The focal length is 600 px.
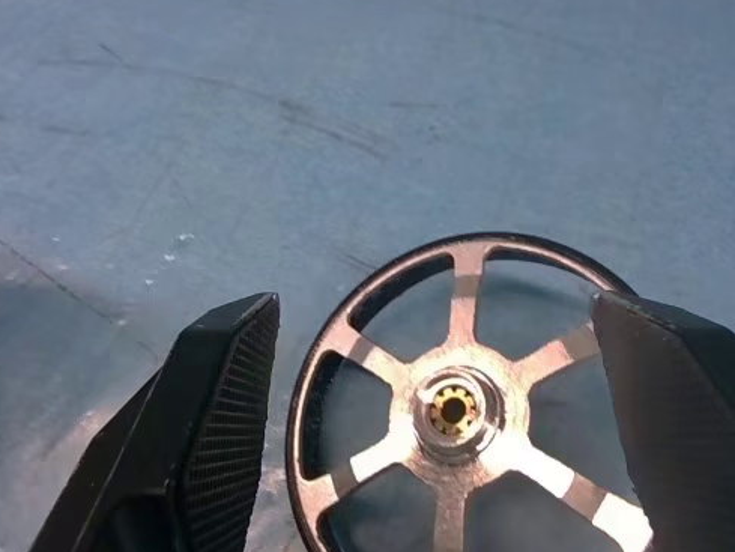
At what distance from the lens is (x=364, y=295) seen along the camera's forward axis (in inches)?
6.10

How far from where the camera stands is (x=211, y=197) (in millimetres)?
197

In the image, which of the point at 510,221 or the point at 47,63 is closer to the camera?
the point at 510,221

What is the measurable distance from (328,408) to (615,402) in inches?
3.06

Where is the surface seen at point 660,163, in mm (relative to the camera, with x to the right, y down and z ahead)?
(88, -34, 177)

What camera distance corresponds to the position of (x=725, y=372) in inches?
2.81

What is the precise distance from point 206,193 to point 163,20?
0.098 meters

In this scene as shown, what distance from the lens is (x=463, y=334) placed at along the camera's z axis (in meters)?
0.145

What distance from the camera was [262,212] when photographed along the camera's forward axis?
0.630 feet

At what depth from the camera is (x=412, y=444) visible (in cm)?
13.5

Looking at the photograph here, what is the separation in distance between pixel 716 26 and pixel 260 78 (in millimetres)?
162

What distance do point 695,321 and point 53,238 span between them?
19.0cm

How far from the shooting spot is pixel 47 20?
10.16 inches

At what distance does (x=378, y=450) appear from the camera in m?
0.136

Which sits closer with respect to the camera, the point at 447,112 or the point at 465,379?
the point at 465,379

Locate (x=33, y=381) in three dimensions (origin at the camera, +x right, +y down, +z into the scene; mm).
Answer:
(-97, 31, 173)

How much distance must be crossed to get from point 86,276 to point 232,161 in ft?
0.197

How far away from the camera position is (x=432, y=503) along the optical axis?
5.59 inches

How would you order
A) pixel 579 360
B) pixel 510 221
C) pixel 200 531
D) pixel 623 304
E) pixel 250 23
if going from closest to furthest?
pixel 200 531 → pixel 623 304 → pixel 579 360 → pixel 510 221 → pixel 250 23

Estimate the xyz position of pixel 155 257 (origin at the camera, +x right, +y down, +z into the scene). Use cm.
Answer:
(-6.7, -0.6, 18.8)

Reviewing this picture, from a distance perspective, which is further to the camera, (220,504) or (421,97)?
(421,97)

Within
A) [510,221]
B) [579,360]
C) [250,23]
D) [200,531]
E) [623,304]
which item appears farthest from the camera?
[250,23]

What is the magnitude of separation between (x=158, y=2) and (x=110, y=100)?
0.058 meters
